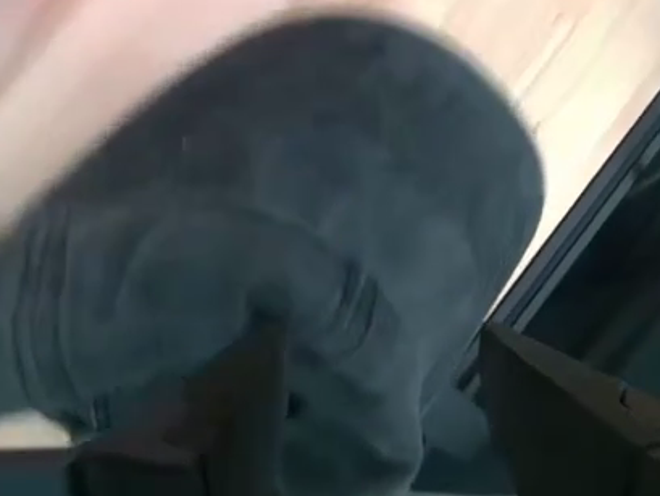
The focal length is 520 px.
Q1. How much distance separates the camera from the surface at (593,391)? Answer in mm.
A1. Approximately 71 millimeters.

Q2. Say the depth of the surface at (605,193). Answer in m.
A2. I'd say 0.267 meters.

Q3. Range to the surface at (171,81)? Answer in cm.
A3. Depth: 18.6 centimeters.

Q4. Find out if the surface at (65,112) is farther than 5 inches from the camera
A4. yes

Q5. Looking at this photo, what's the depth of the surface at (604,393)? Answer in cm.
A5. Its depth is about 7.1 centimeters.

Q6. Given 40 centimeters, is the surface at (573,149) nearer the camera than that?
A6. yes

